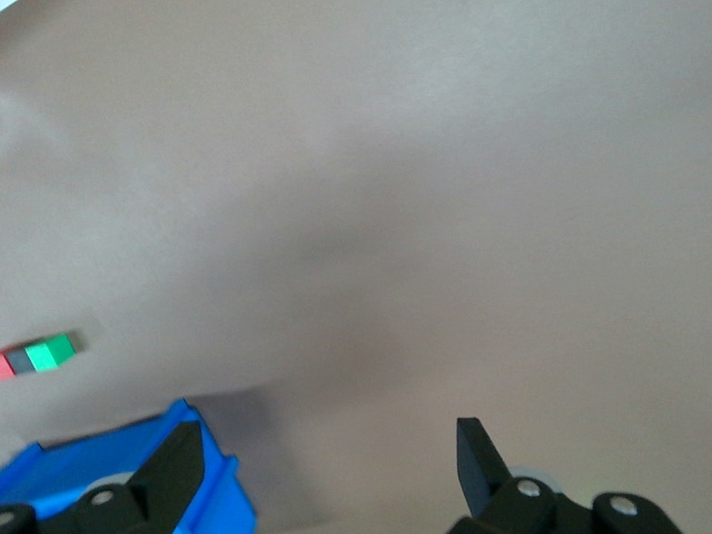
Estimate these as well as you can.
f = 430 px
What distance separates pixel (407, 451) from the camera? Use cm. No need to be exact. 63
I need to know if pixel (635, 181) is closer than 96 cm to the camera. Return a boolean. True
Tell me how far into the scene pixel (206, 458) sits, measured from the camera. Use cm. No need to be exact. 62
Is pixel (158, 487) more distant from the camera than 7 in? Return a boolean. False
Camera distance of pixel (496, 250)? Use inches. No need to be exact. 20
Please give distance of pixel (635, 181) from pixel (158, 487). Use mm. 536
